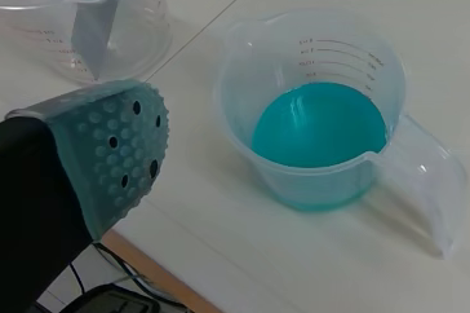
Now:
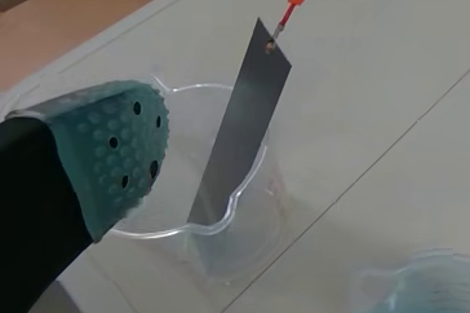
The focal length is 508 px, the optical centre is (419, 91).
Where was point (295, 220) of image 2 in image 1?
[178, 34]
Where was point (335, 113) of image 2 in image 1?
out of view
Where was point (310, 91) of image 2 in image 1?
out of view
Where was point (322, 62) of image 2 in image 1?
out of view
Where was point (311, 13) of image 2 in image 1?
out of view
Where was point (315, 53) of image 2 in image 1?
out of view
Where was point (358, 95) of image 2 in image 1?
out of view
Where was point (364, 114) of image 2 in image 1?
out of view
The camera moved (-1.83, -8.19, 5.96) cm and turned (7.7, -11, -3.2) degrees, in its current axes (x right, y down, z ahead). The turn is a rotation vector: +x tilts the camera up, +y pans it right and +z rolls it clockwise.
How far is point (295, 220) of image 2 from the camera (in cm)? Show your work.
Match in image 1: (178, 34)
Lens distortion: small
Without the rotation = (178, 34) rotated by (-7.7, 11, 3.2) degrees = (291, 94)
Disparity in y = 94 − 220 = -126 px
Pixels from centre = 94 − 91 = 3 px
Depth = (focal length × move down − pixels from centre × move ahead) / disparity = (508 × (-8.19) − 3 × 5.96) / (-126) = (-4160.52 − 17.88) / (-126) = -4178.4 / (-126) = 33.2 cm
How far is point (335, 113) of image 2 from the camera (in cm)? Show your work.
Match in image 1: out of view, so can't triangulate
Estimated depth ≈ 38.2 cm
